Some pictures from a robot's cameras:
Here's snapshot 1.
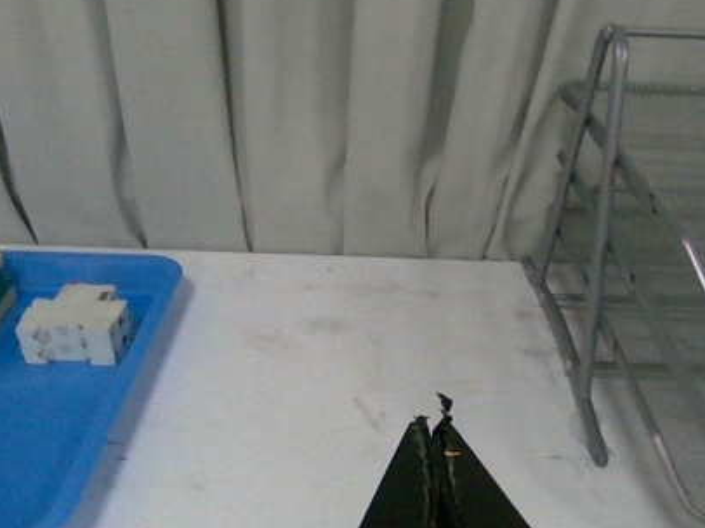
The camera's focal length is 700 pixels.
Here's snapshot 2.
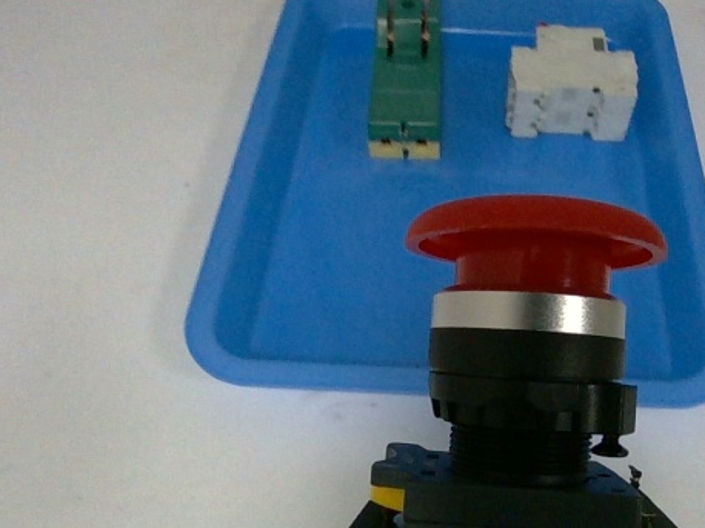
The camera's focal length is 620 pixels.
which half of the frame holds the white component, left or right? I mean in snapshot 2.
right
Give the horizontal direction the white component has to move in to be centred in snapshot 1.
right
